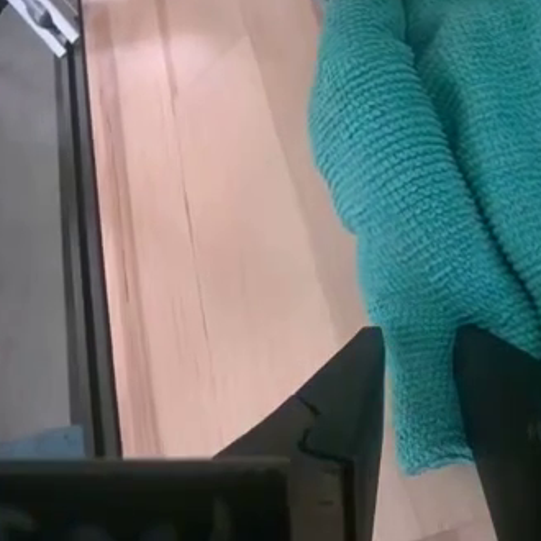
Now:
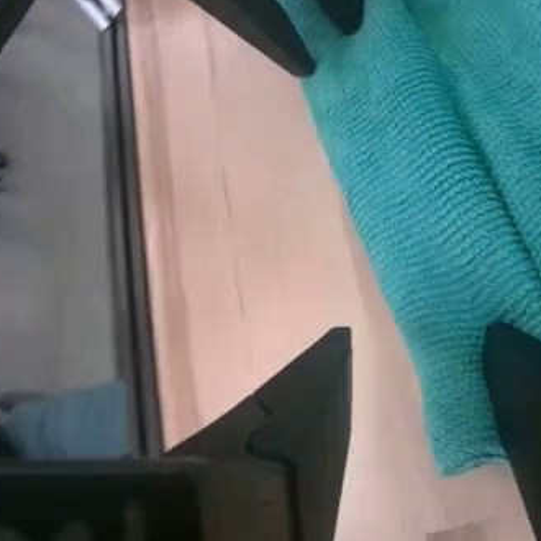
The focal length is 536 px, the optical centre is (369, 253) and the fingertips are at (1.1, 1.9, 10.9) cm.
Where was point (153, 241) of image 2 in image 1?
[112, 271]
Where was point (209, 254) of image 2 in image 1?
[170, 277]
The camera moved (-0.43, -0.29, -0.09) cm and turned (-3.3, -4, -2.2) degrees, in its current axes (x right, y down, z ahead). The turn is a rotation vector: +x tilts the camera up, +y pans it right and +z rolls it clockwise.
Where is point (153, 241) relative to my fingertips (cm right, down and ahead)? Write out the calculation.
In image 1: (112, 271)
Lens distortion: too large to triangulate
Depth ≈ 19.0 cm
Right of the camera = (x - centre x) * depth / focal length = (153 - 369) * 19.0 / 536 = -7.7 cm
Down from the camera = (y - centre y) * depth / focal length = (241 - 253) * 19.0 / 536 = -0.4 cm
From the fingertips = (right, down, depth) - fingertips = (-7.7, -0.4, 19.0) - (1.1, 1.9, 10.9) = (-8.8, -2.3, 8.1) cm
Between the fingers? no
